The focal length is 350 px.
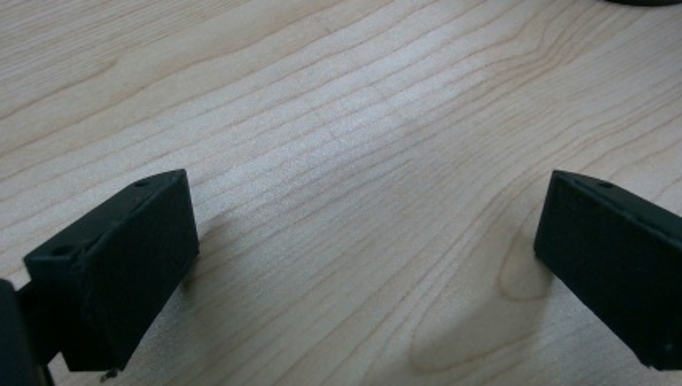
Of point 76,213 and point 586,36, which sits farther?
point 586,36

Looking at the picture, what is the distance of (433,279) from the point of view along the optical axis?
0.306ft

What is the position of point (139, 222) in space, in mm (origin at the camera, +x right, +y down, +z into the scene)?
(-37, 5, 64)

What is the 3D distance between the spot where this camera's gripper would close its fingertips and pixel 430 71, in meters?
0.048

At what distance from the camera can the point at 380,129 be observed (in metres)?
0.110

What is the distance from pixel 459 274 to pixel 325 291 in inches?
1.42

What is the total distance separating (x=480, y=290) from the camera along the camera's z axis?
92 mm

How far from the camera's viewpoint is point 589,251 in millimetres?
70

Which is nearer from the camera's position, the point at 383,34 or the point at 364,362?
the point at 364,362

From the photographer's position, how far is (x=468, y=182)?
104mm

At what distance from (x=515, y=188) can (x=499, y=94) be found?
0.112 ft

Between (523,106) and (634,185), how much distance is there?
0.040 metres

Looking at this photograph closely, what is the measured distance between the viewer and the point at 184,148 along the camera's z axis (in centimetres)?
10.6

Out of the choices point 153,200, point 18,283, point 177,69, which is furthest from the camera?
point 177,69

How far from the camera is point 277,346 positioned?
8.7 cm

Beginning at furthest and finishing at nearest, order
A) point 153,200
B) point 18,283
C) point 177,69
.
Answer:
1. point 177,69
2. point 18,283
3. point 153,200

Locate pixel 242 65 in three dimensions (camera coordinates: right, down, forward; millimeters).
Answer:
(-34, -44, 118)

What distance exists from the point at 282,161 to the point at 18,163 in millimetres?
79

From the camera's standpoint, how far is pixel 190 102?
4.42 inches

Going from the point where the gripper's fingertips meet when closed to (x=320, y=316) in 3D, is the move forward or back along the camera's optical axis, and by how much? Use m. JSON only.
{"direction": "back", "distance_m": 0.022}

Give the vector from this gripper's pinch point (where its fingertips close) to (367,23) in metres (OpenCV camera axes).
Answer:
(0.000, -0.064, 0.015)

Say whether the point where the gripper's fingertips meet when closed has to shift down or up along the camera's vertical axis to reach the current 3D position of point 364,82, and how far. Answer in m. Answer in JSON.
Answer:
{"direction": "up", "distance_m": 0.039}

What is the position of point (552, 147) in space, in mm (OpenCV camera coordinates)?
(66, -14, 109)

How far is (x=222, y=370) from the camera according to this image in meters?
0.084

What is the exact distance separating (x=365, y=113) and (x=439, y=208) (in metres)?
0.038

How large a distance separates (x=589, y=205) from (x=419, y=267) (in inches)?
1.65
